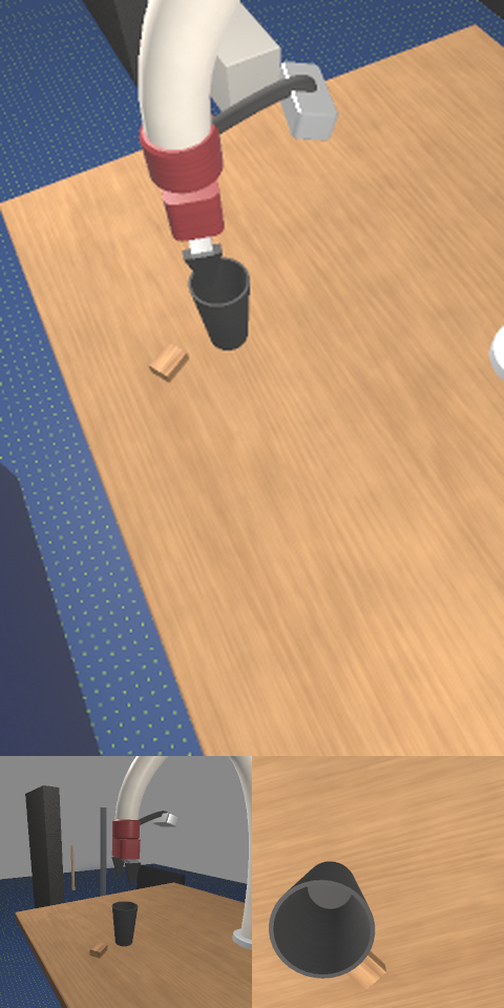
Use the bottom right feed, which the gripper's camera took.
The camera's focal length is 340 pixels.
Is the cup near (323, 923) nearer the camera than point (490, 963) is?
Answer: yes
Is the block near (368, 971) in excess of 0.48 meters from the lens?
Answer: no
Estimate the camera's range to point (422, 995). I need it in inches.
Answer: approximately 14.1 inches
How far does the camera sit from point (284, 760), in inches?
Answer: approximately 11.3 inches
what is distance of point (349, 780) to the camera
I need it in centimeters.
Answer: approximately 29.6 centimeters
